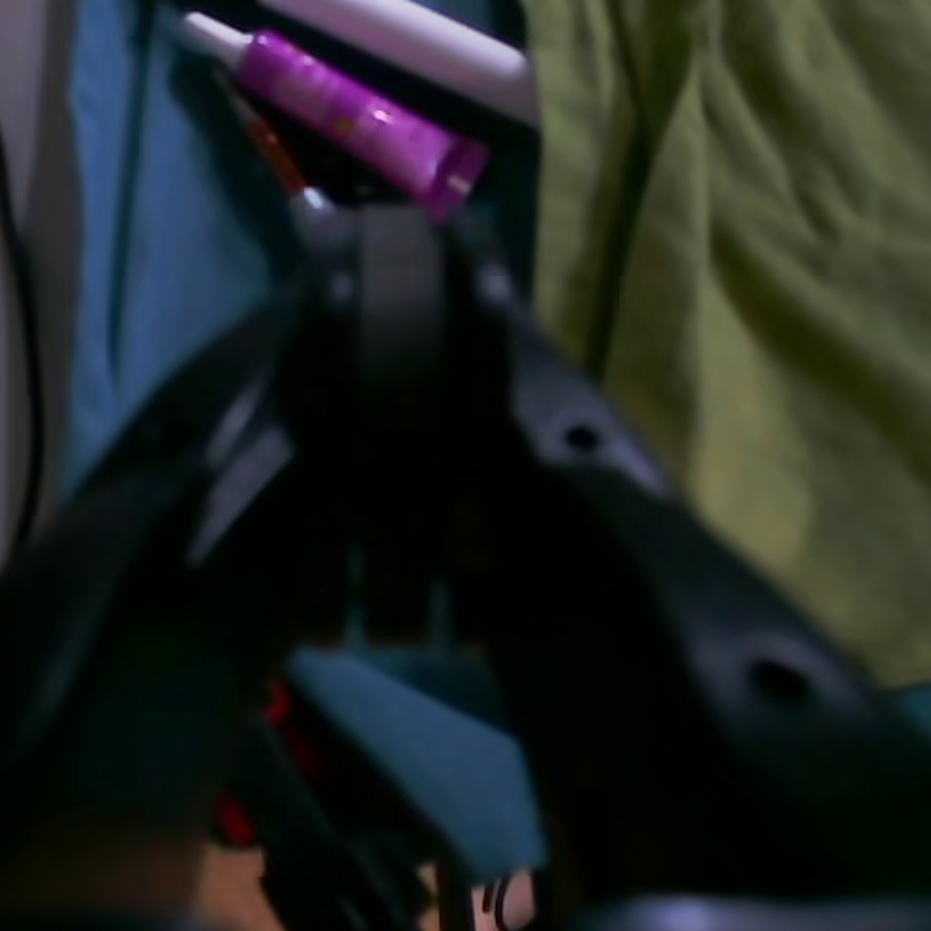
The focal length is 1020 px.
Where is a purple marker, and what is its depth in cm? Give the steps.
Position in the image: (417, 151)
Opposite edges: (234, 28), (470, 190)
Size in pixels = √((470 - 234)² + (190 - 28)²) = 286 px
Real size ≈ 7.4 cm
Depth = focal length × real size / size in pixels = 1020 × 7.4 / 286 = 26.4 cm
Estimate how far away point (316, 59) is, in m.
0.267
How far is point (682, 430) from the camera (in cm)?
24.9
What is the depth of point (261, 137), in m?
0.265
